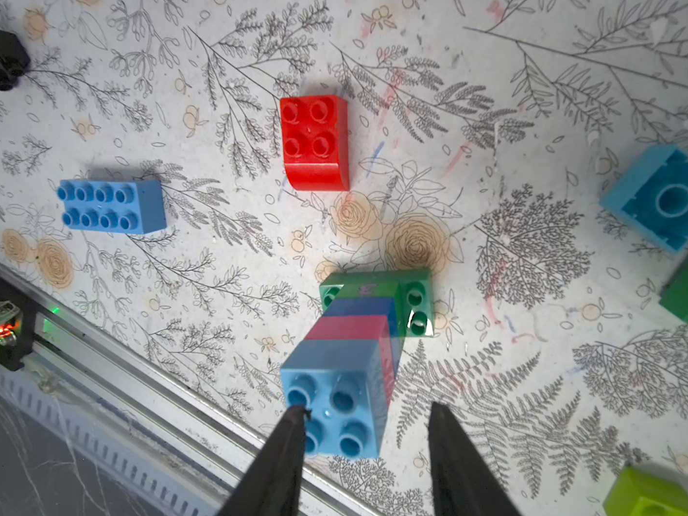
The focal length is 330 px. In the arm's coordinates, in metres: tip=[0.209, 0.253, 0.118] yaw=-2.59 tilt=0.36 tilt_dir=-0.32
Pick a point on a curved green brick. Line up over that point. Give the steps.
Curved green brick: at (408, 286)
Going straight down, the gripper lands at: (380, 386)
Gap right in the image ≈ 0.001 m
Gap up in the image ≈ 0.009 m
Image right, in the arm's axes = (cos(yaw), sin(yaw)) = (cos(-2.59), sin(-2.59)) = (-0.852, -0.524)
Image up, in the arm's axes = (-sin(yaw), cos(yaw)) = (0.524, -0.852)
Move = gap right · image right + gap up · image up = 0.001 · (-0.852, -0.524) + 0.009 · (0.524, -0.852) = (0.004, -0.008) m
Target = tip + move = (0.209, 0.253) + (0.004, -0.008) = (0.213, 0.245) m
Length of the move = √(0.004² + (-0.008)²) = 0.009 m
Lined up already (within 0.02 m)? 0.009 < 0.02, so yes
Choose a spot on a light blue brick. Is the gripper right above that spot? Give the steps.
Light blue brick: at (107, 207)
Going straight down, the gripper lands at: (380, 386)
Gap right in the image ≈ -0.199 m
Gap up in the image ≈ 0.043 m
Image right, in the arm's axes = (cos(yaw), sin(yaw)) = (cos(-2.59), sin(-2.59)) = (-0.852, -0.524)
Image up, in the arm's axes = (-sin(yaw), cos(yaw)) = (0.524, -0.852)
Move = gap right · image right + gap up · image up = -0.199 · (-0.852, -0.524) + 0.043 · (0.524, -0.852) = (0.192, 0.068) m
Target = tip + move = (0.209, 0.253) + (0.192, 0.068) = (0.401, 0.321) m
Length of the move = √(0.192² + 0.068²) = 0.204 m
Lined up (within 0.02 m)? 0.204 ≥ 0.02, so no
